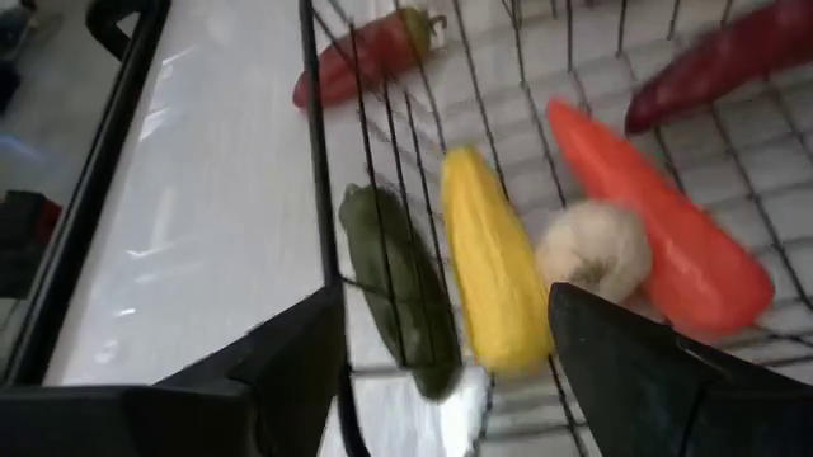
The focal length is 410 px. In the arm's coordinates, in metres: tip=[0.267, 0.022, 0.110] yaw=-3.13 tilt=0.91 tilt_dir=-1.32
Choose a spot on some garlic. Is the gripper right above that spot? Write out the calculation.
Garlic: at (593, 248)
Where the gripper would land: (492, 368)
Offset right in the image ≈ 0.048 m
Offset up in the image ≈ 0.040 m
Image right, in the arm's axes = (cos(yaw), sin(yaw)) = (cos(-3.13), sin(-3.13)) = (-1.000, -0.012)
Image up, in the arm's axes = (-sin(yaw), cos(yaw)) = (0.012, -1.000)
Move = offset right × image right + offset up × image up = 0.048 × (-1.000, -0.012) + 0.040 × (0.012, -1.000) = (-0.048, -0.041) m
Goal = tip + move = (0.267, 0.022) + (-0.048, -0.041) = (0.219, -0.019) m
Length of the move = √((-0.048)² + (-0.041)²) = 0.063 m
Lined up (within 0.02 m)? 0.063 ≥ 0.02, so no
